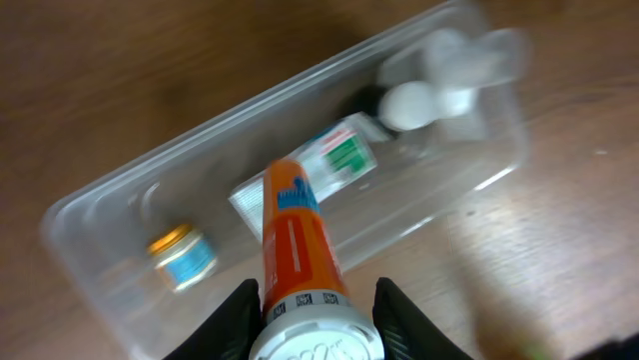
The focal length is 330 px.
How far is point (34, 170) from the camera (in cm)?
27.7
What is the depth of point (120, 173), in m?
0.289
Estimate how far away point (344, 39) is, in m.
0.308
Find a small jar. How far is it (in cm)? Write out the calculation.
Pixel: (181, 251)
Edge pixels: (168, 233), (198, 281)
Apparent span = √((198 − 168)² + (281 − 233)²) = 57 px
Physical span ≈ 4.7 cm
Depth = focal length × physical span ÷ apparent span = 330 × 4.7 ÷ 57 = 27.2 cm
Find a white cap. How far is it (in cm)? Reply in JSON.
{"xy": [320, 331], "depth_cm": 7.4}
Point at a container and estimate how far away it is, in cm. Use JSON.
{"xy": [440, 163], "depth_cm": 34.2}
